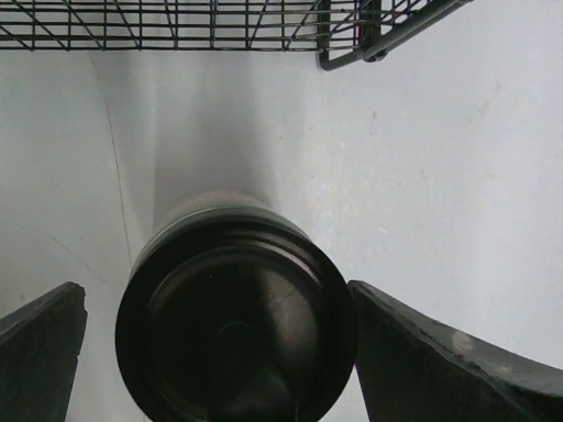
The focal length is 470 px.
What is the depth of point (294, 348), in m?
0.113
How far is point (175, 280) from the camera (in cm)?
11.5
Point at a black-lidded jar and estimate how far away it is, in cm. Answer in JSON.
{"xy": [236, 330], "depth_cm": 11.0}
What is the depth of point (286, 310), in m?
0.112
